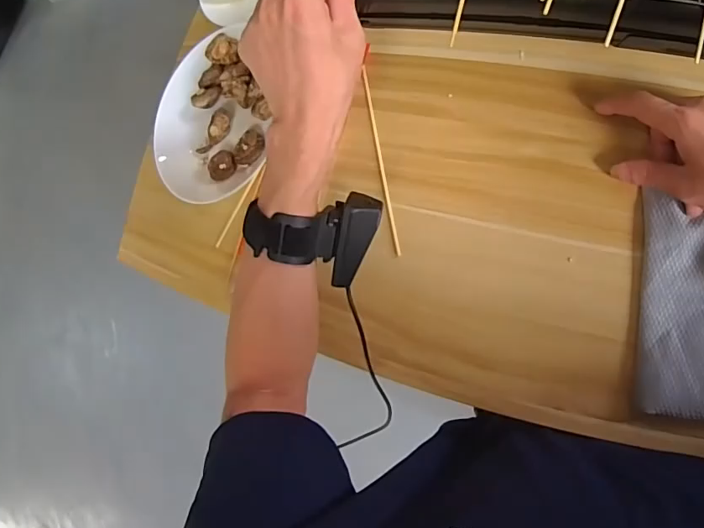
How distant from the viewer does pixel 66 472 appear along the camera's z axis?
1.99 meters

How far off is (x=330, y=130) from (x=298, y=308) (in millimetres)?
135

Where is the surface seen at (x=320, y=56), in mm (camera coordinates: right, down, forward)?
(-23, -133, 317)

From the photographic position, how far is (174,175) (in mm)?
553

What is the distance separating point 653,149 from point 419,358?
0.25 metres

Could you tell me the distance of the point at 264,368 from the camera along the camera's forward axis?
380mm

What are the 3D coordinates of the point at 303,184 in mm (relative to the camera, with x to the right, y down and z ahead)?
(-33, -53, 349)

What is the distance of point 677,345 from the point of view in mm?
322

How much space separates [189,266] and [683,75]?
531 millimetres

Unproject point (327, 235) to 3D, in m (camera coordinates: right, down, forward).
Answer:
(-0.018, -0.021, 0.380)

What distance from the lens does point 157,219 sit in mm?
591

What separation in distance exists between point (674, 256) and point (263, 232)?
0.984 feet

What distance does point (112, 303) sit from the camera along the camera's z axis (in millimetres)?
1876

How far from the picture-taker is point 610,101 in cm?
34.4

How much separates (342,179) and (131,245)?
0.32m

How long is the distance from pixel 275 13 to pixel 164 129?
31.3 centimetres

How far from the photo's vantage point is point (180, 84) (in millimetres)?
564

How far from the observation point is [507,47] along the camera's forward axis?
16.26 inches
